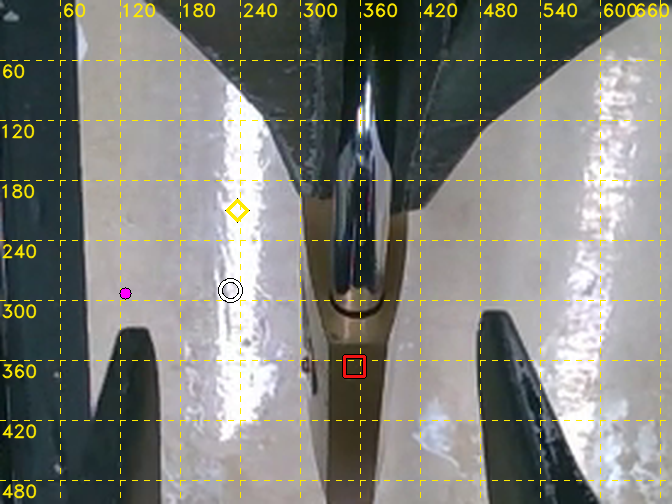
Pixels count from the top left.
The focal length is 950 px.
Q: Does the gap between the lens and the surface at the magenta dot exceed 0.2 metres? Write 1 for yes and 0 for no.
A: 1
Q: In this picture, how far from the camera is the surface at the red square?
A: 0.147 metres
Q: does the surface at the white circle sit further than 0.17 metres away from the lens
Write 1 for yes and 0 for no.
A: 1
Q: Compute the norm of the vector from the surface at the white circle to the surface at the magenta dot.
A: 0.042 metres
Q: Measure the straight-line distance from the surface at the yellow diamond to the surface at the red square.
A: 0.213 metres
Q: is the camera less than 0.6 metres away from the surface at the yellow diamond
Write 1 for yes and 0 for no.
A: 1
